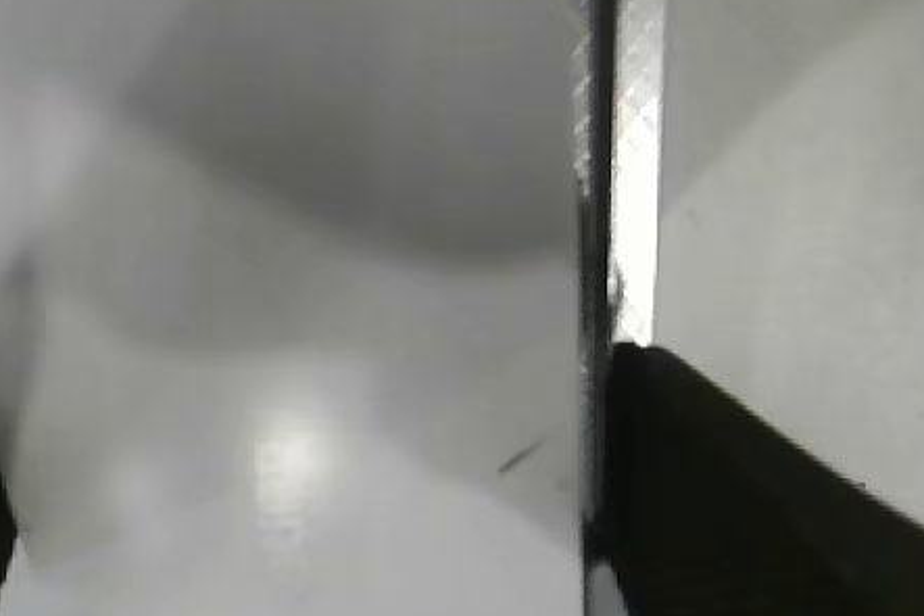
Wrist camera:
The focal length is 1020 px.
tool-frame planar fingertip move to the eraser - 0.3 cm to the left and 2.3 cm up.
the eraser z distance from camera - 9.5 cm.
